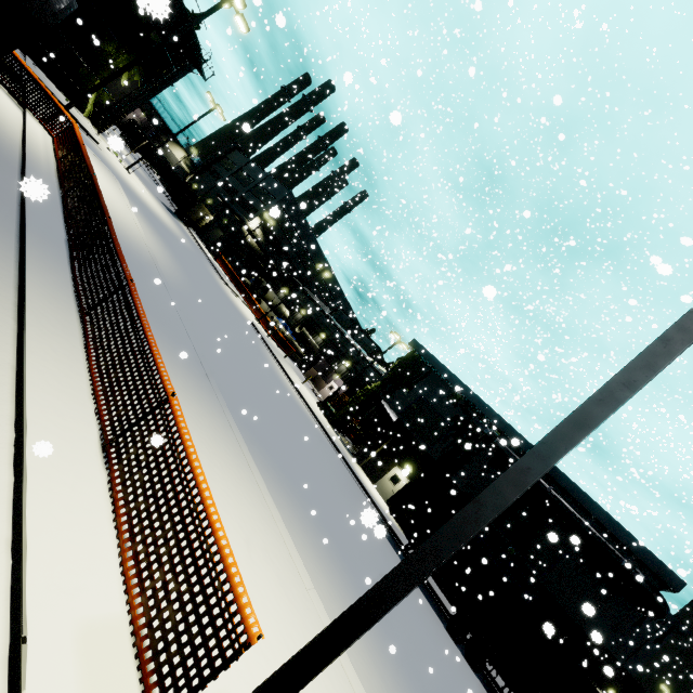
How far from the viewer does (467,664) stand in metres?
14.7

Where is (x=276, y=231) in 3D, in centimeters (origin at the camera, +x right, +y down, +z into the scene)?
(-1089, -1798, 5403)

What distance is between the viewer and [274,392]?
19.4 metres

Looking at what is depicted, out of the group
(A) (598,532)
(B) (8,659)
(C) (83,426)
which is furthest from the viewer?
(A) (598,532)

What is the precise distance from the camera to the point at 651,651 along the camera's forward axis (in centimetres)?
3762

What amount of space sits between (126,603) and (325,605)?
5359 millimetres

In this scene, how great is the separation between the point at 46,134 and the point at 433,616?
2555cm

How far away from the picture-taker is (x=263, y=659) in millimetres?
4344

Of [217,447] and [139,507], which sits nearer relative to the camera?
[139,507]

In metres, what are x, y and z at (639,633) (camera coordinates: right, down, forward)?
(32.86, 32.25, 38.88)

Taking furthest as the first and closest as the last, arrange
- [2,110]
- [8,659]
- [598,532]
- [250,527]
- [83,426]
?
[598,532] → [2,110] → [250,527] → [83,426] → [8,659]

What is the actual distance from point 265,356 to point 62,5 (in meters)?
21.6

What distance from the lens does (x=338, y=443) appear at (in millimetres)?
26234

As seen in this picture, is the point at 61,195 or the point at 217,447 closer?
the point at 217,447

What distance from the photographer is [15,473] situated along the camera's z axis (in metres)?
3.38

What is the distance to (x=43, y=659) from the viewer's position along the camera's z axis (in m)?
2.49

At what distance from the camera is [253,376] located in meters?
17.5

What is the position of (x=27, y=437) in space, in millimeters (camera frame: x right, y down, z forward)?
(-3318, 952, 3605)

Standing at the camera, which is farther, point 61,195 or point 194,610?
point 61,195

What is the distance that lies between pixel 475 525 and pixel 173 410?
3655 mm

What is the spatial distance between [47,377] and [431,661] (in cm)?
1323

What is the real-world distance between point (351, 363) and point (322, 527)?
33733 mm

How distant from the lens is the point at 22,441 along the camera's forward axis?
11.8 ft
